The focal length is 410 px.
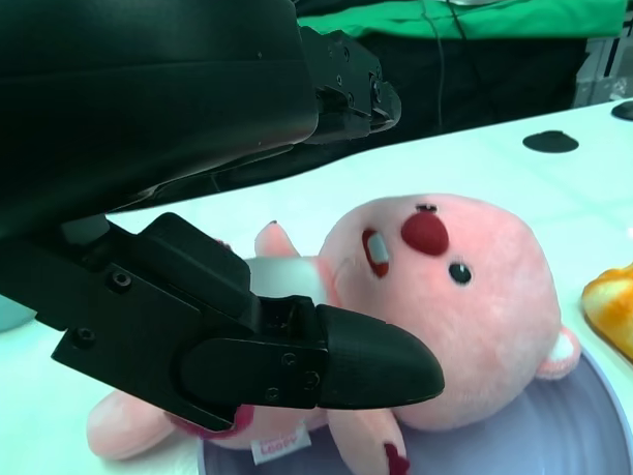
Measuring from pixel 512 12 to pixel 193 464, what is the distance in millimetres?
842

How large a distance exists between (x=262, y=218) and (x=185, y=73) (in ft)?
1.189

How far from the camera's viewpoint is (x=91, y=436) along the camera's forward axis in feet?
0.683

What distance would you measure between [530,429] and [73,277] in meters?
0.222

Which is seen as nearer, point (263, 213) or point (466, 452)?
point (466, 452)

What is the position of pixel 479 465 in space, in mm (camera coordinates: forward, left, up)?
(196, -80, -111)

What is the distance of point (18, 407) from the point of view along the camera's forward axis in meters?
0.263

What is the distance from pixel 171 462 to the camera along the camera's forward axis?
221 millimetres

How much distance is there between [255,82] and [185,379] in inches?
2.44

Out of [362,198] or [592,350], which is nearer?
[592,350]

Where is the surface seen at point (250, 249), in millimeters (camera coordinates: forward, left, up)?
(381, 60, -11)

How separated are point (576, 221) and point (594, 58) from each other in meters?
0.615

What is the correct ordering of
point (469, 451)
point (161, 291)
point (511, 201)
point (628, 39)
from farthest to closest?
point (628, 39) > point (511, 201) > point (469, 451) > point (161, 291)

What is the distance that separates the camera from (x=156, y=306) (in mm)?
81

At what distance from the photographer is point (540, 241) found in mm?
335

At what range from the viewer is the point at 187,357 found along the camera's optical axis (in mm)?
86

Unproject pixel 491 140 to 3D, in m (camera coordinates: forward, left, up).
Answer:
(0.512, -0.221, 0.123)

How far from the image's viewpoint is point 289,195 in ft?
1.508

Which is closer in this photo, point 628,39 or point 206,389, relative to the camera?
point 206,389

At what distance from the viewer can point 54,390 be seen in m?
0.270

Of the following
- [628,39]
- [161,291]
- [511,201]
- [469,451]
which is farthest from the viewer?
[628,39]

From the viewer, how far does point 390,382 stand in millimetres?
99
